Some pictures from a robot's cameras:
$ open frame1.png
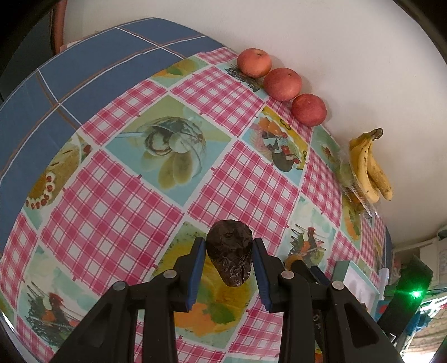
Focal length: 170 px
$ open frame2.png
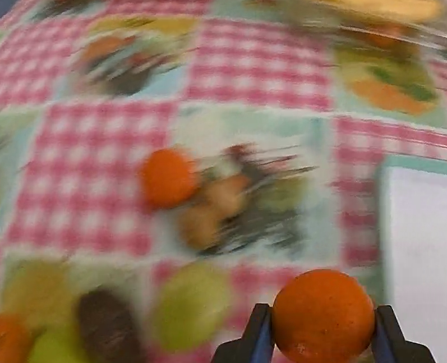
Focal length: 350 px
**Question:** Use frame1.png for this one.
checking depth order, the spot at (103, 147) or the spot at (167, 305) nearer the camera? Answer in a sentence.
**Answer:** Between the spot at (103, 147) and the spot at (167, 305), the lens is nearest to the spot at (167, 305).

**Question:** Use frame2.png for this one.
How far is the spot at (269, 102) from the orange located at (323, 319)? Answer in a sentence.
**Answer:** The distance separating the spot at (269, 102) and the orange located at (323, 319) is roughly 201 millimeters.

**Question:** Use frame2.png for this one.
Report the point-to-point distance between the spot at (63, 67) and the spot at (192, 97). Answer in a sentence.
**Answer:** From the spot at (63, 67) to the spot at (192, 97) it is 140 millimeters.

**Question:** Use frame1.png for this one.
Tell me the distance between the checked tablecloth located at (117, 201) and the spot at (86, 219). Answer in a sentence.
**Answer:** From the checked tablecloth located at (117, 201) to the spot at (86, 219) it is 39 millimeters.

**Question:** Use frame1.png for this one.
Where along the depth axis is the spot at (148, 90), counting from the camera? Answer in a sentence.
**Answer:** The estimated depth of the spot at (148, 90) from the camera is 188 millimeters.

